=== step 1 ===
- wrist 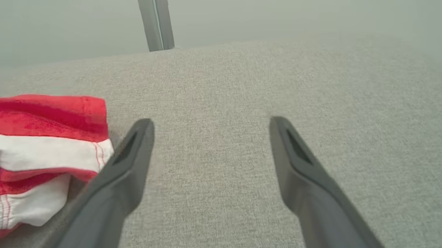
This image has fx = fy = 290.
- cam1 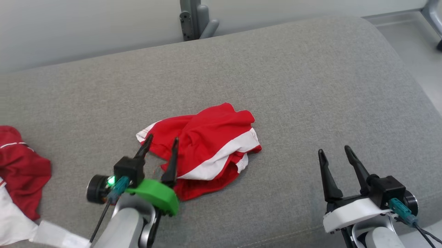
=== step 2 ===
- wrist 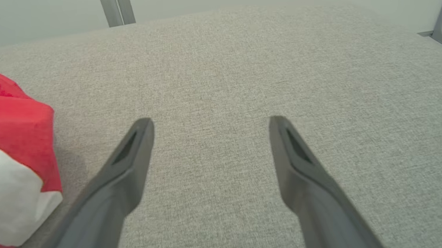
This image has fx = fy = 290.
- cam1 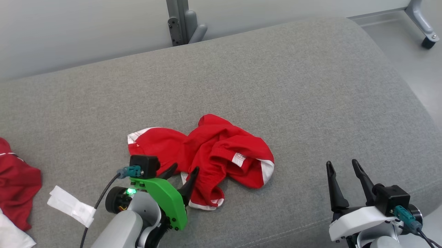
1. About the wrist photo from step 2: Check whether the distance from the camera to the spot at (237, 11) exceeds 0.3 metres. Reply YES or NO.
YES
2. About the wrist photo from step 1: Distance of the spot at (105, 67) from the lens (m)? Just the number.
0.423
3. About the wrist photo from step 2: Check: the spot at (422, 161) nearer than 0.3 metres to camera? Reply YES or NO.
YES
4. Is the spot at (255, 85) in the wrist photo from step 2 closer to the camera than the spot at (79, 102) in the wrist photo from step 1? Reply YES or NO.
NO
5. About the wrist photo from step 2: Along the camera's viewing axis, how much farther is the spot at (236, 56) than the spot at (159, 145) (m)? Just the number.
0.096
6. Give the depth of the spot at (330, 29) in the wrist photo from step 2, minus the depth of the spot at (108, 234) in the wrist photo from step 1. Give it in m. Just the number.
0.314
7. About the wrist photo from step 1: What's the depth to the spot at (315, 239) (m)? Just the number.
0.074
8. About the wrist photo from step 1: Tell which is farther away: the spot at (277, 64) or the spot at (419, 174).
spot at (277, 64)
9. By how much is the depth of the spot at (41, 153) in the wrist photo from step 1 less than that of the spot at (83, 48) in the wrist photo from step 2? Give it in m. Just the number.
0.187
